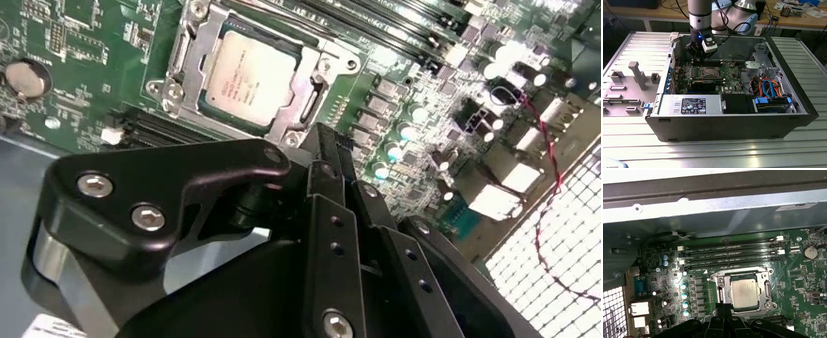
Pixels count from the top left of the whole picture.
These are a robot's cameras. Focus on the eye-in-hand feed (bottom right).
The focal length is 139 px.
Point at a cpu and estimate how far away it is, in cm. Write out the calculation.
Location: (743, 292)
Edges: (742, 279), (746, 307)
Span in pixels = √((746 - 742)² + (307 - 279)²) = 28 px
Actual span ≈ 4.3 cm
Distance = focal length · actual span / span in pixels = 139 · 4.3 / 28 = 21.3 cm
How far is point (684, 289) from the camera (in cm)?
21.6
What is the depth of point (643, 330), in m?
0.20
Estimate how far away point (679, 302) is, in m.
0.21
